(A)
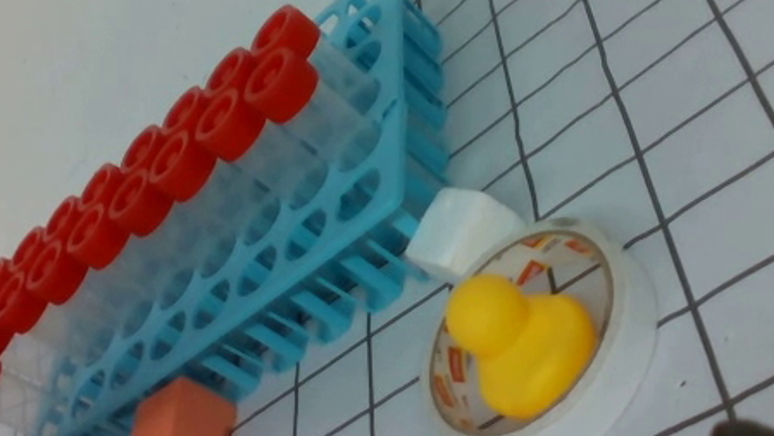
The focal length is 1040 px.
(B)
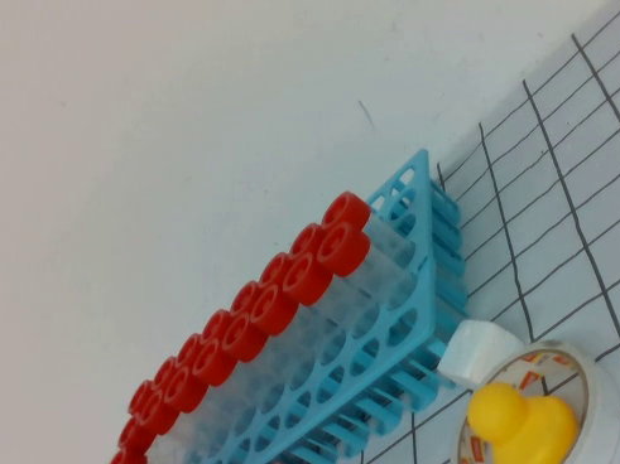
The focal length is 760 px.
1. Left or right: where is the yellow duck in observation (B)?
right
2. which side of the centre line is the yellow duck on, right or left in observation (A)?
right
